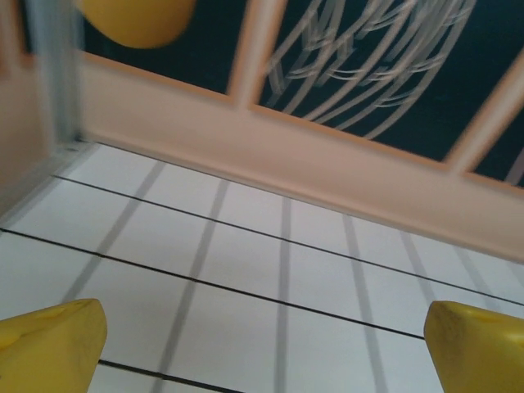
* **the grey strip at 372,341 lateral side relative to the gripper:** Right.
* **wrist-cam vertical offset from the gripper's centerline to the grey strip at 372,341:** 0.22 m down.
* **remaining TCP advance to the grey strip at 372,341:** 0.17 m.
